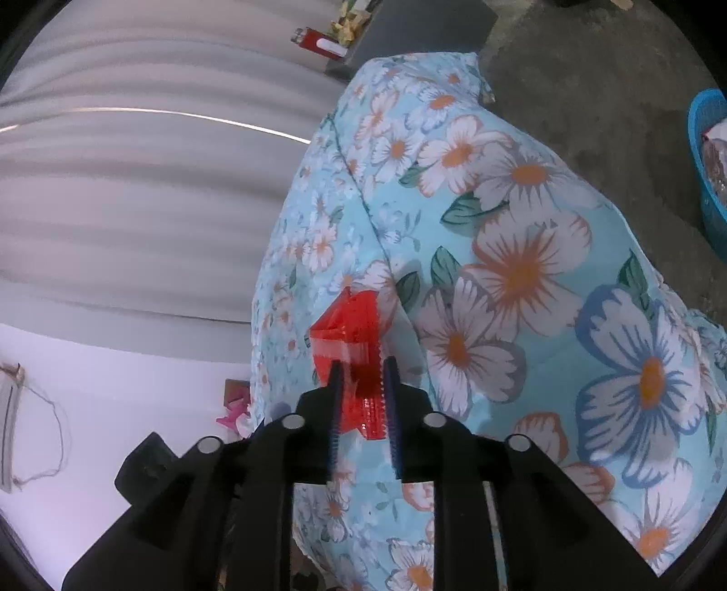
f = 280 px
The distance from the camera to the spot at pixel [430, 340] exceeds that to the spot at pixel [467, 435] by 8.0 cm.
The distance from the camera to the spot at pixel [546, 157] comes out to 10.7 cm.
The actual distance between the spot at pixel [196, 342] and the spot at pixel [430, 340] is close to 146.7 cm.
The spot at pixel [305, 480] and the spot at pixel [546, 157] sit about 17.4 cm from each other.
